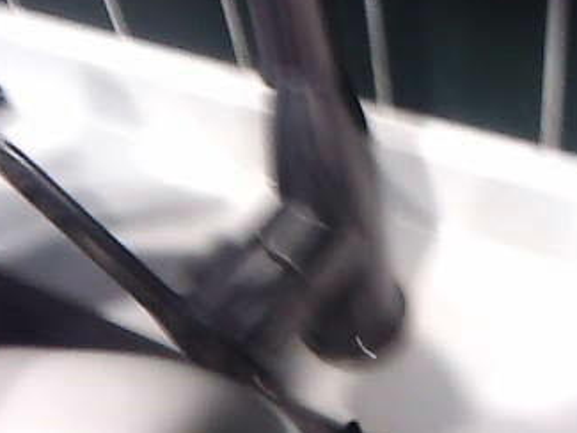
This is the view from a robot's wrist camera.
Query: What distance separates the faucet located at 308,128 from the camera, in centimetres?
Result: It's 27.2 cm away.
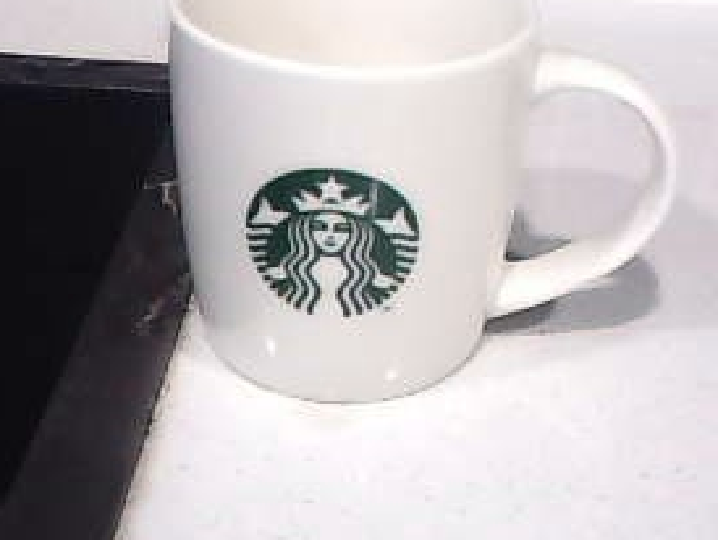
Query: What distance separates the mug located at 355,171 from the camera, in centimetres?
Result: It's 25.3 cm away.
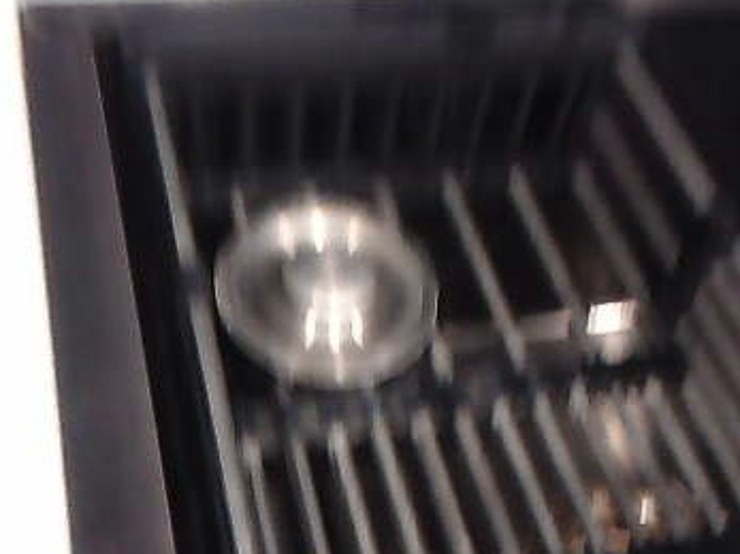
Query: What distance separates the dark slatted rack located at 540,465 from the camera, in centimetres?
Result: It's 35.4 cm away.
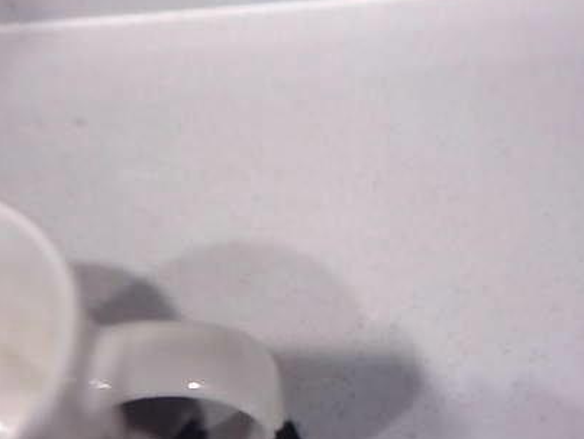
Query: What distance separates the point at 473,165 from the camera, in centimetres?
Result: It's 28.3 cm away.
